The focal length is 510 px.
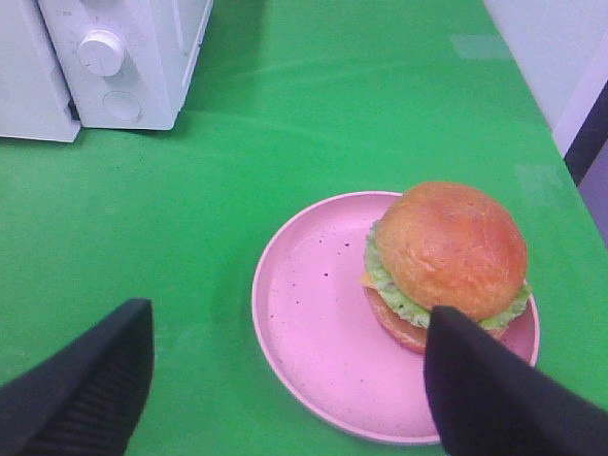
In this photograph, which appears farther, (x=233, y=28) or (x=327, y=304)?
(x=233, y=28)

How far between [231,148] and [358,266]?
0.19m

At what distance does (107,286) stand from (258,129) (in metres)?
0.23

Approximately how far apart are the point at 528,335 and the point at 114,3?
41.3cm

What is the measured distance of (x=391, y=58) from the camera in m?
0.64

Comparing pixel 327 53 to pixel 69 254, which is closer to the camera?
pixel 69 254

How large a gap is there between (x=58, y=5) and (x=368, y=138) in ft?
1.02

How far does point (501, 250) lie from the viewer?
321 mm

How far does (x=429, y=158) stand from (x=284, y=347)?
256 millimetres

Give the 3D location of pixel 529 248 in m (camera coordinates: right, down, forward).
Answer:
(0.199, 0.017, 0.463)

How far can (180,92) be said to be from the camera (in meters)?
0.53

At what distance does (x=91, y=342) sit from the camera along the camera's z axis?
3.63 inches

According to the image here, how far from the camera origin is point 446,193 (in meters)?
0.35

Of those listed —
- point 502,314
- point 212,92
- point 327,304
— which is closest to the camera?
point 502,314

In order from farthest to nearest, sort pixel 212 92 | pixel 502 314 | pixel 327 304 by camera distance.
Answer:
pixel 212 92
pixel 327 304
pixel 502 314

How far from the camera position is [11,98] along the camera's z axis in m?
0.49

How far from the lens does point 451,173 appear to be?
51.7cm

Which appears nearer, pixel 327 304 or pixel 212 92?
pixel 327 304

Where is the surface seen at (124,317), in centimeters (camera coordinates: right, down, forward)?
(-3.5, 1.7, 10.2)

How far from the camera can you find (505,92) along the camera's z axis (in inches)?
23.66

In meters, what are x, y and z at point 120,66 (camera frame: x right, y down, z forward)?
(-0.159, -0.140, 0.440)

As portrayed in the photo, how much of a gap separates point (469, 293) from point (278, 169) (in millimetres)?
247

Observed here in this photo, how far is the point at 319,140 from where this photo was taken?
53.9 cm
